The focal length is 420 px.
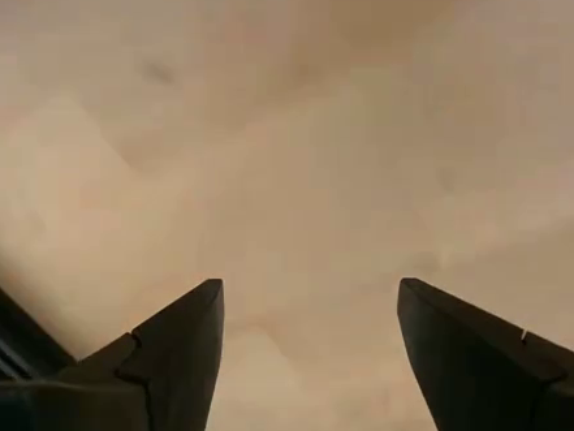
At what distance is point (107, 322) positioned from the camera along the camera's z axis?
0.746 feet

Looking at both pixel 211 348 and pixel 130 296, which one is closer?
pixel 211 348

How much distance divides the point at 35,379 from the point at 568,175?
28.1 centimetres

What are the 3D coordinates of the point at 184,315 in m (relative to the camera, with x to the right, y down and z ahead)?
(-0.020, 0.019, 0.081)

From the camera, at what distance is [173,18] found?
144 millimetres

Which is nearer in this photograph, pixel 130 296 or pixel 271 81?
pixel 271 81

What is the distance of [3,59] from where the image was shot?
6.19 inches

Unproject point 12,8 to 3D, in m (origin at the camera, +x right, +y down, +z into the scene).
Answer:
(-0.099, -0.075, 0.147)

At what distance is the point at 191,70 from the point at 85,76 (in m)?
0.04

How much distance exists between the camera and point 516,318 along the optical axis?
194mm

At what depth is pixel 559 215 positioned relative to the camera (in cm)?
16.7

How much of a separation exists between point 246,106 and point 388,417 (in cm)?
19.0

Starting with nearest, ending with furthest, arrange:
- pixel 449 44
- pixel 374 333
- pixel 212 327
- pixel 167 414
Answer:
pixel 167 414
pixel 212 327
pixel 449 44
pixel 374 333

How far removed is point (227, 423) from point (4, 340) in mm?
138

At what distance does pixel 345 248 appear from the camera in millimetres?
186

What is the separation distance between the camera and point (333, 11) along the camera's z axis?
0.454 ft

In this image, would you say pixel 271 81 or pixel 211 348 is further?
pixel 271 81

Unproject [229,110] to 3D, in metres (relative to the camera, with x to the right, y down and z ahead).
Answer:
(-0.022, -0.040, 0.159)

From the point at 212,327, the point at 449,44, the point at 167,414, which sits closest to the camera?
the point at 167,414

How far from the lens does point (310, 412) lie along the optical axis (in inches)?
9.67

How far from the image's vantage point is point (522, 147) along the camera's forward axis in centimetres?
15.6

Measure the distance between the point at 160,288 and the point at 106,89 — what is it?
100 millimetres

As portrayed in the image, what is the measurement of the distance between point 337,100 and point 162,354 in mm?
115
